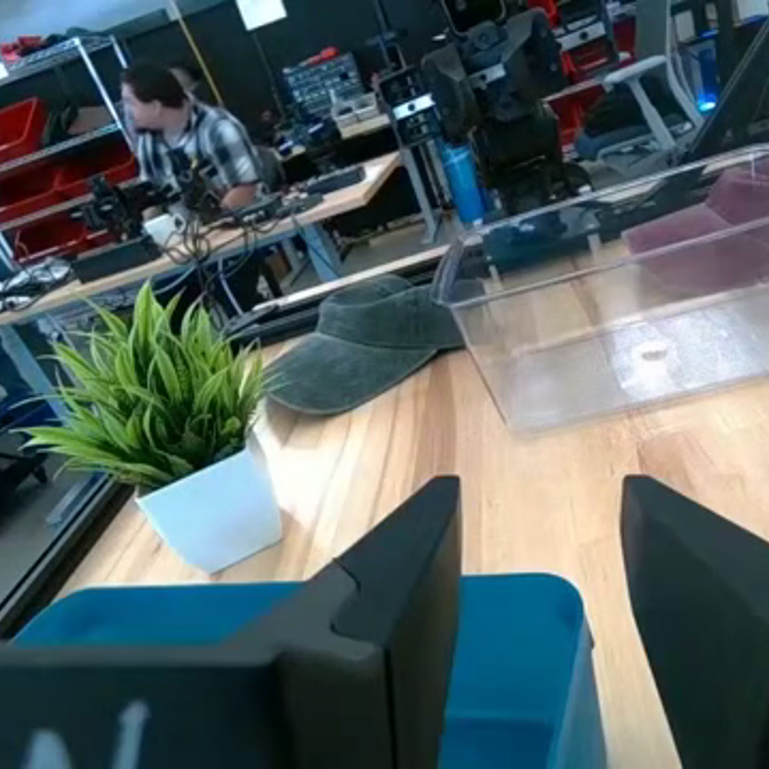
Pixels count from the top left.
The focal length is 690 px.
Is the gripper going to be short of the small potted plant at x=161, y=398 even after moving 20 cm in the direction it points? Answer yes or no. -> Yes
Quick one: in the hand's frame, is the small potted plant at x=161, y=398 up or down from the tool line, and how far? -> The gripper's vertical error to the small potted plant at x=161, y=398, expressed in its own frame, is 7.5 cm down.
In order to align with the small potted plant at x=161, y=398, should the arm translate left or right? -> To bring the tool in line with the small potted plant at x=161, y=398, nudge it left.
